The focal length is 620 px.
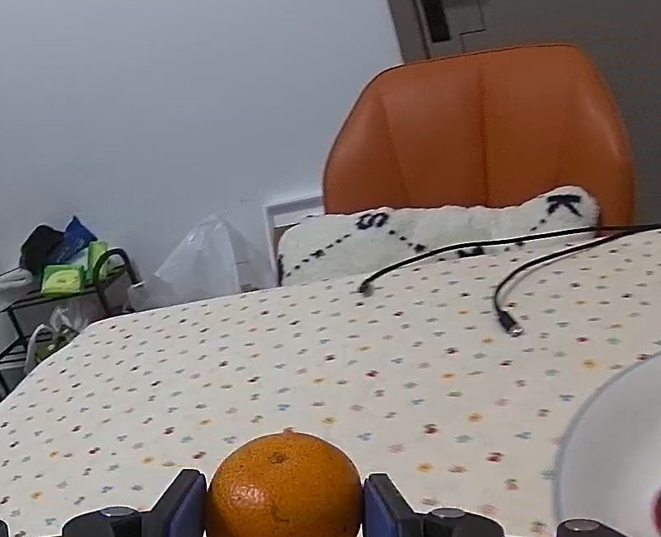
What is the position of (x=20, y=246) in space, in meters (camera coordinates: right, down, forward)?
(-1.135, -0.104, 2.085)

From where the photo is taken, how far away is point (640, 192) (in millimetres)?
1646

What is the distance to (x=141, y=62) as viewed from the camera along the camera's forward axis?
1765 mm

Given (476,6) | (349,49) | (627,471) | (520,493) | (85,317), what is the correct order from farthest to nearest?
(85,317)
(349,49)
(476,6)
(520,493)
(627,471)

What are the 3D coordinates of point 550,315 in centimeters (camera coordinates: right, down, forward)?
(15.7, 3.1, 42.2)

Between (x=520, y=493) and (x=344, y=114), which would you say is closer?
(x=520, y=493)

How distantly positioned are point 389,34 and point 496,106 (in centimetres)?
85.3

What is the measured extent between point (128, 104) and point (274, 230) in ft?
2.014

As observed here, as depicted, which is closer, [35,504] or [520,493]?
[520,493]

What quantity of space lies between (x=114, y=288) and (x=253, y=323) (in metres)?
1.502

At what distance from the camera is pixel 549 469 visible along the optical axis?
0.280m

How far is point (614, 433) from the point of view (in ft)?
0.824

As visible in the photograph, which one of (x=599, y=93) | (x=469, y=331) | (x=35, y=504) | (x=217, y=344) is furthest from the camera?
(x=599, y=93)

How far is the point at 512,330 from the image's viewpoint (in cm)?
41.2

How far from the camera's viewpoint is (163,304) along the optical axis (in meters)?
1.751

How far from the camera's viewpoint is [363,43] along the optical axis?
5.414ft

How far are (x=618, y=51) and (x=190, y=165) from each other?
130.4 centimetres

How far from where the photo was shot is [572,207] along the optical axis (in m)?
0.745

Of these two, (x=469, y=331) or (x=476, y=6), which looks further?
(x=476, y=6)

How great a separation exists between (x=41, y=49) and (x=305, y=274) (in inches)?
57.80

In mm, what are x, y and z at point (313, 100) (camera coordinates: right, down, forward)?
(-44, -483, 1732)

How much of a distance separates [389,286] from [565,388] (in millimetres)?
223

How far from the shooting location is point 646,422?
0.846ft
